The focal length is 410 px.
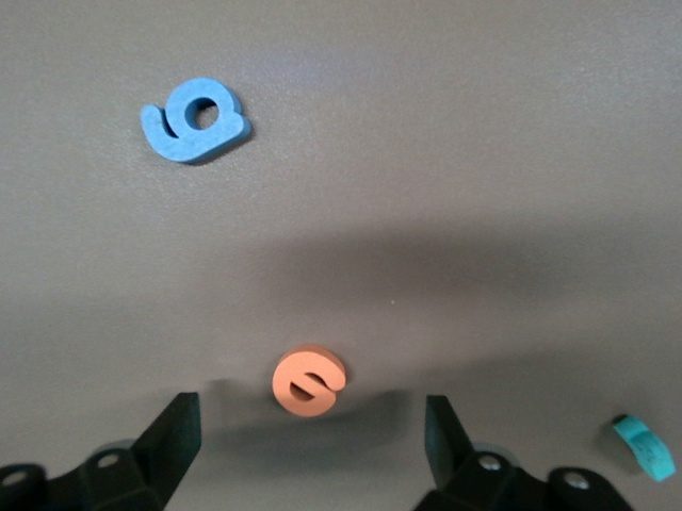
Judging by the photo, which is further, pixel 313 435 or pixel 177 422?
pixel 313 435

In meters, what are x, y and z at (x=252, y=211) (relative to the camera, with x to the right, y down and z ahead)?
(-0.034, -0.017, 0.154)

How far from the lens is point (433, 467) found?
0.137m

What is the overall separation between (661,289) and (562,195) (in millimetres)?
54

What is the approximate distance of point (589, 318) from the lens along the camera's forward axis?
0.517 feet

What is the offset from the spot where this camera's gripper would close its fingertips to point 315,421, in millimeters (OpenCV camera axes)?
(0, 6, 1)

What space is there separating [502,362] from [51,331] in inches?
6.96

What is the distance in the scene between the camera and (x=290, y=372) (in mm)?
154

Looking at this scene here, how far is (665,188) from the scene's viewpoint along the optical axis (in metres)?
0.151

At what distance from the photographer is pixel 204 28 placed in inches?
5.72

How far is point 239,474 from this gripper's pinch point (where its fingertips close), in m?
0.044

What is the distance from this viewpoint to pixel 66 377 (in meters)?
0.163

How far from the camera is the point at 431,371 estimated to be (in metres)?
0.161

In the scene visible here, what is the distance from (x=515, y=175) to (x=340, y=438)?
122 mm

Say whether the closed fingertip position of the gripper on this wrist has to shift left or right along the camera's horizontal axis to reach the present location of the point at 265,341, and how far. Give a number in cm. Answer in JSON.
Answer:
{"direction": "left", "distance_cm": 1.9}

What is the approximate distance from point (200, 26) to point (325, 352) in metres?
0.127

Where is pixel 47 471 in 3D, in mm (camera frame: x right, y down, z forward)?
(-121, 88, 168)

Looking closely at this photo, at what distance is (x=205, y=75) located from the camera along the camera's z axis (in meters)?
0.147

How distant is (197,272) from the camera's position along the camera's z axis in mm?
157

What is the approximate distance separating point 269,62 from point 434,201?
7.8 centimetres

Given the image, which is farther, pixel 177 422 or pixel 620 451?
pixel 620 451

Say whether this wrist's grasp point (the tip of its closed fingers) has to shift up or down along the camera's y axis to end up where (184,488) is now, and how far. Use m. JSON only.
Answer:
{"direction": "down", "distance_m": 0.036}

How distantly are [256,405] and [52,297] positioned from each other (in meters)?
0.089

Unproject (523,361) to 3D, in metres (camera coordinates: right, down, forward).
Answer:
(0.070, 0.041, 0.160)
